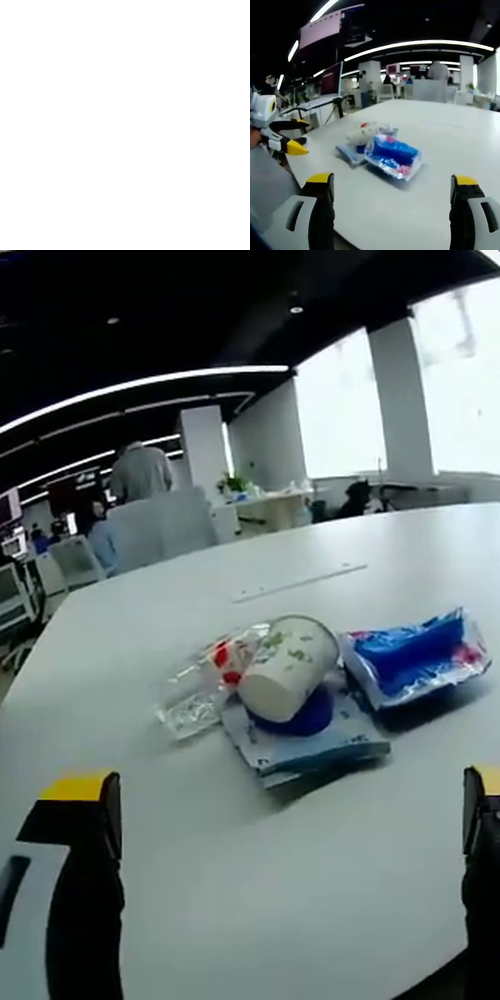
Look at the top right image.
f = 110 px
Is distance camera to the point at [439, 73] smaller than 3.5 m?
yep
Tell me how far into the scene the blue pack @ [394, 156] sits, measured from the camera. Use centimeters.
Approximately 24.6 cm.
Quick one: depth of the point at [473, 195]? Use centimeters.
The point at [473, 195] sits about 4.4 cm away.
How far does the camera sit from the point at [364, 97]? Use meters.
Maybe 3.838 m.
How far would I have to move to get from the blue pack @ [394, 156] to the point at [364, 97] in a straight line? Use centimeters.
roughly 377.0 cm
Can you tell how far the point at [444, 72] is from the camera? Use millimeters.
Maybe 2039 mm.
